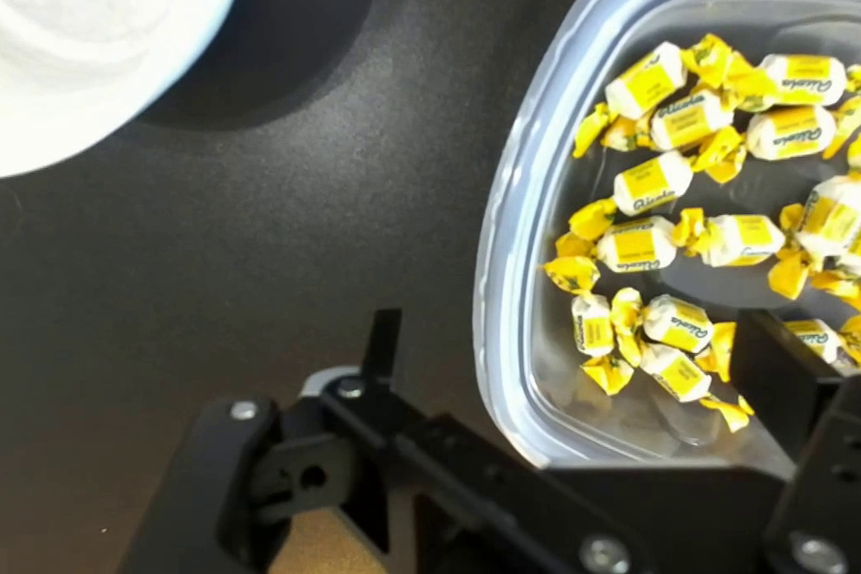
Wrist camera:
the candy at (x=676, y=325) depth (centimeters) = 21.6
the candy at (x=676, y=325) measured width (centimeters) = 1.7
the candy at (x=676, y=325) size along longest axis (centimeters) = 2.5
